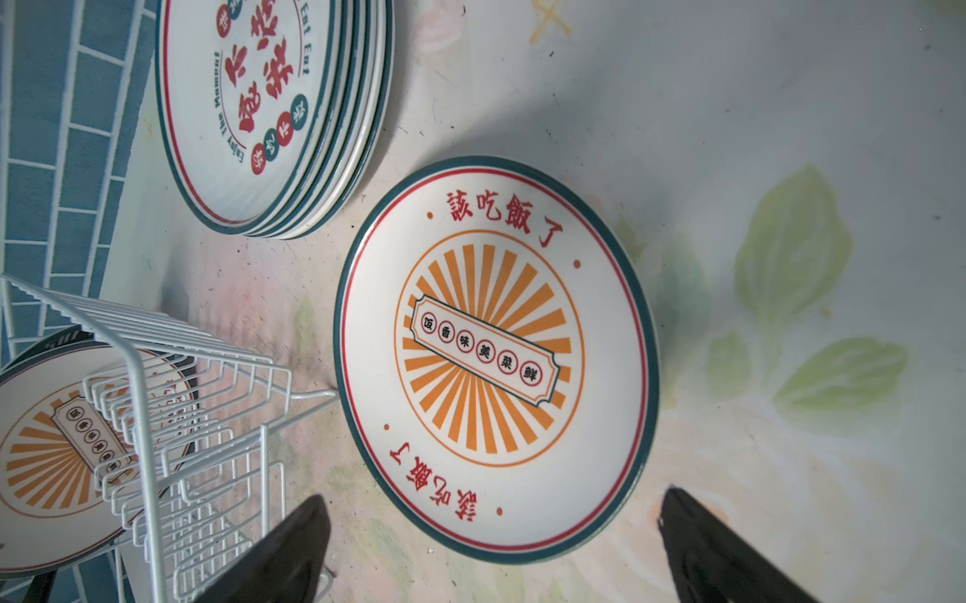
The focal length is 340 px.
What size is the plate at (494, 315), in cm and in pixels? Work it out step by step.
Actual size ≈ 17.2 cm
Edges: (484, 157), (509, 562)
Size in the image = √((509 − 484)² + (562 − 157)²) = 406 px
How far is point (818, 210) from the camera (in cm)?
12.0
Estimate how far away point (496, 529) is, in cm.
16.6
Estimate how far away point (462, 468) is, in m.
0.184
